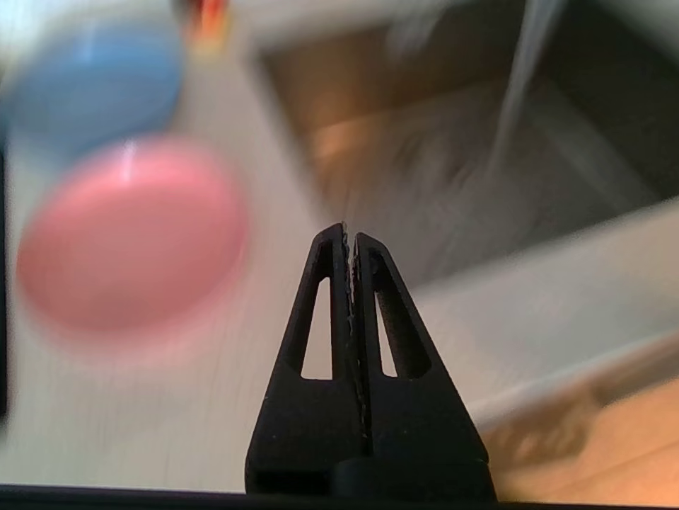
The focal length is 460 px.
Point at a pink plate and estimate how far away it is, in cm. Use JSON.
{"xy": [134, 239], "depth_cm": 42.6}
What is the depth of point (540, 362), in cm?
33.6
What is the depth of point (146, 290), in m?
0.397
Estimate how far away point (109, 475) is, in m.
0.313
